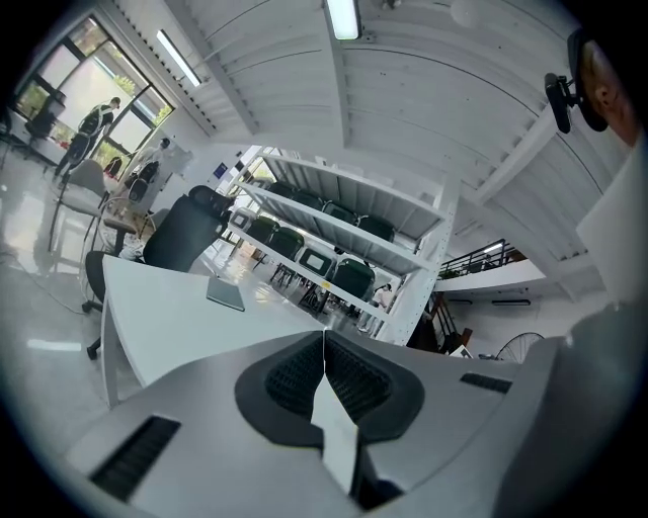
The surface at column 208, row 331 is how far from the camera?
I'd estimate 0.35 meters.
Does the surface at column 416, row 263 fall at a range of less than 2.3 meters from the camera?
yep
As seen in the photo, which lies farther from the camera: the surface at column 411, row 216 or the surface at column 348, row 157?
My answer is the surface at column 348, row 157.
